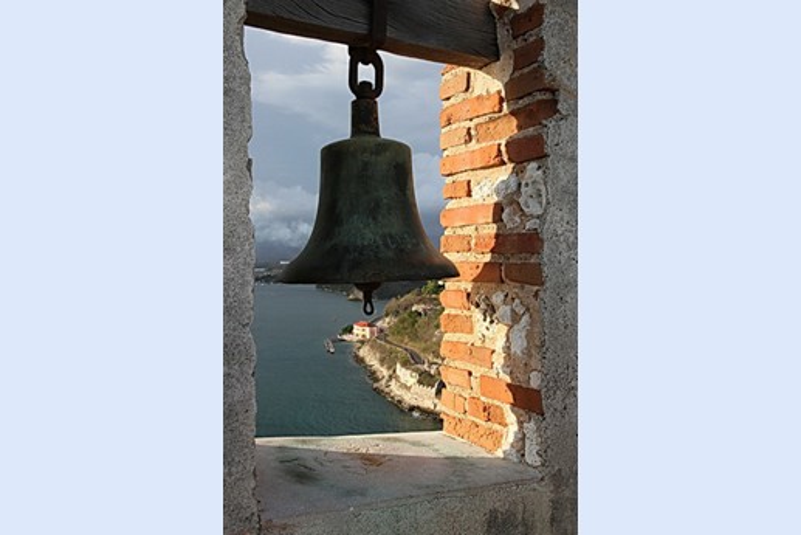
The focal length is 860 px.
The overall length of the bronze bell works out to 0.50 m.
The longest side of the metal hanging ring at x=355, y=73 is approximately 0.13 m.
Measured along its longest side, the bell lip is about 0.42 m.
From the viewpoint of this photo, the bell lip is 1.91 m away.
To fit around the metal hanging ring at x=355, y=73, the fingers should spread 0.09 m.
